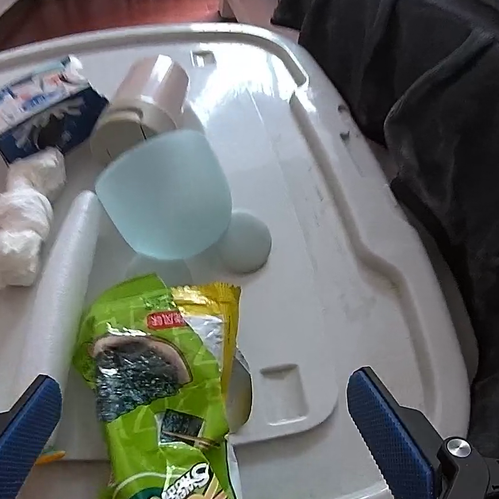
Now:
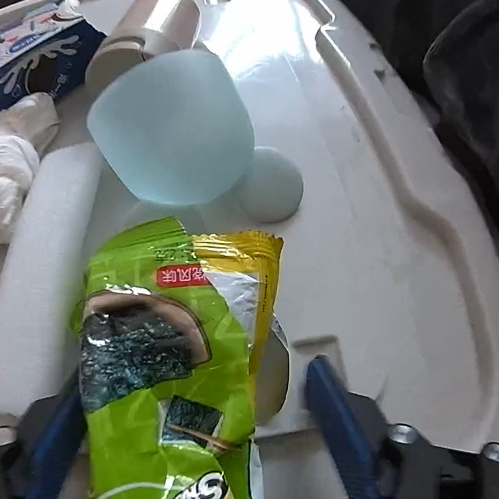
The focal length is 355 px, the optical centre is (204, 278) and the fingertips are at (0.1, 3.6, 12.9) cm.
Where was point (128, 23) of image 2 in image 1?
[127, 91]
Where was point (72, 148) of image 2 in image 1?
[79, 201]
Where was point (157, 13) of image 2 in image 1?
[151, 82]
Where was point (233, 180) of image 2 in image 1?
[214, 239]
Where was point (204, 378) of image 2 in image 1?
[188, 394]
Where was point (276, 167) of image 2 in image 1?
[250, 227]
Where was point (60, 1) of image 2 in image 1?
[66, 61]
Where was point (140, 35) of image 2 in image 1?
[138, 106]
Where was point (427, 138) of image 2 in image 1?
[383, 195]
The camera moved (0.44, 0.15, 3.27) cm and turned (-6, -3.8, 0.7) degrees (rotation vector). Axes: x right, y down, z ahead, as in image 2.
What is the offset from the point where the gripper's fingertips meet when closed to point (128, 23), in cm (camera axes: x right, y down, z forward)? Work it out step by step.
In image 1: (127, 91)
Lens distortion: too large to triangulate
Estimated depth ≈ 14.5 cm
Right of the camera ≈ -3.9 cm
Down from the camera ≈ -13.2 cm
From the fingertips = (right, down, depth) - fingertips = (-3.9, -13.2, 14.5) - (0.1, 3.6, 12.9) = (-4.0, -16.8, 1.6) cm
Between the fingers? no
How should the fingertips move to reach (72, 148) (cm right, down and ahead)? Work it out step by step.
In image 1: (79, 201)
Lens distortion: too large to triangulate
Estimated depth ≈ 14.6 cm
Right of the camera ≈ -6.0 cm
Down from the camera ≈ -5.9 cm
From the fingertips = (right, down, depth) - fingertips = (-6.0, -5.9, 14.6) - (0.1, 3.6, 12.9) = (-6.1, -9.5, 1.7) cm
Between the fingers? no
